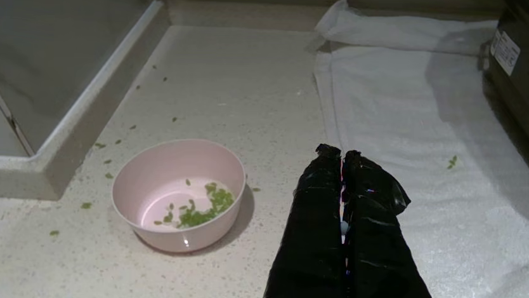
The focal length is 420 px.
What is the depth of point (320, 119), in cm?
52.0
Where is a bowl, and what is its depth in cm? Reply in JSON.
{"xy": [166, 178], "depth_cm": 42.1}
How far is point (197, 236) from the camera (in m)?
0.358
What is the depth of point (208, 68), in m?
0.598
